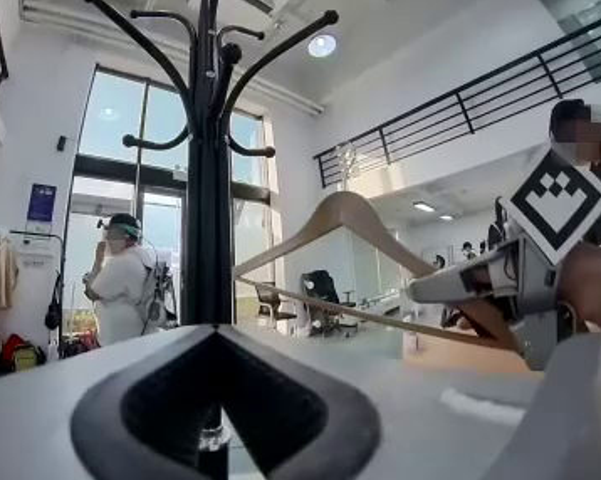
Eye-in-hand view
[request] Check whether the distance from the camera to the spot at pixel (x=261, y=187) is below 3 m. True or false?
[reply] False.
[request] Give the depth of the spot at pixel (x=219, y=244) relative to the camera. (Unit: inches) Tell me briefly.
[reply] From the viewpoint of this photo, the spot at pixel (x=219, y=244) is 11.7 in away.
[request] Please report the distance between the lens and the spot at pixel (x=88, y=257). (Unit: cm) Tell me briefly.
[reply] From the lens, the spot at pixel (x=88, y=257) is about 246.9 cm away.
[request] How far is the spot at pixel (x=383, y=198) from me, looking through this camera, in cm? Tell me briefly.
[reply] The z-distance from the camera to the spot at pixel (x=383, y=198) is 494.6 cm.
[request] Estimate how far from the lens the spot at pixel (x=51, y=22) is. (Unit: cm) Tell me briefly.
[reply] The camera is separated from the spot at pixel (x=51, y=22) by 155.9 cm.
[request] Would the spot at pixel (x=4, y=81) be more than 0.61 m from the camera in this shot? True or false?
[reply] True.
